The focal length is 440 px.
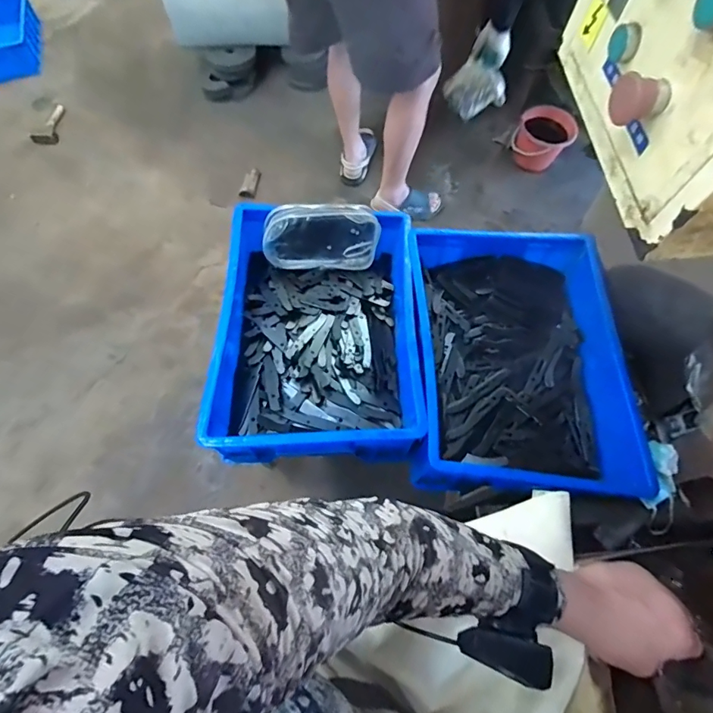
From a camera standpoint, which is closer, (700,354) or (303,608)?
(303,608)

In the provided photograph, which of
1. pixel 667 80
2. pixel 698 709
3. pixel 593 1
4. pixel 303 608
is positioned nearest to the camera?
pixel 303 608

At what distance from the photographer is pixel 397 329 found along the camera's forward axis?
0.753 metres

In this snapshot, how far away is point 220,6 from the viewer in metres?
1.682

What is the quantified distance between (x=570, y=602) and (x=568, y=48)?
56.6cm

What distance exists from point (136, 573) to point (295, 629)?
90 millimetres

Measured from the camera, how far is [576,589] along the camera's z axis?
423 millimetres

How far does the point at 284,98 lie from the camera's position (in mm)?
1986

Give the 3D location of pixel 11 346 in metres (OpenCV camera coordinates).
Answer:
(-1.128, -0.034, 1.419)

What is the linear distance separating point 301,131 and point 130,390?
1444 millimetres

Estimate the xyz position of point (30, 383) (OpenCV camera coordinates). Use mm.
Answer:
(-1056, 84, 1414)

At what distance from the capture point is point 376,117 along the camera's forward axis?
4.826 ft

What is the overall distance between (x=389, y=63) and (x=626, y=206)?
1065mm

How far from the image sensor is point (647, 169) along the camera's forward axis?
0.380 metres

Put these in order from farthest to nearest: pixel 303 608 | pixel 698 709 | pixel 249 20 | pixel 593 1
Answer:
pixel 249 20
pixel 698 709
pixel 593 1
pixel 303 608

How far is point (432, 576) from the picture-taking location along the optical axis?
32.8 centimetres

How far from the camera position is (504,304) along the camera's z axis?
760 mm

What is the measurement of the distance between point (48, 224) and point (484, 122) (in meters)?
1.809

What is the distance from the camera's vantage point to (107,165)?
1.829m

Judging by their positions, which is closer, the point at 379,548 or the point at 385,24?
the point at 379,548

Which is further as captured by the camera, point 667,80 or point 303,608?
point 667,80

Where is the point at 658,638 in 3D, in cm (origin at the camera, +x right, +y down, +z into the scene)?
(25.5, 23.8, 39.3)

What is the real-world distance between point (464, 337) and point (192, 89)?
1835mm
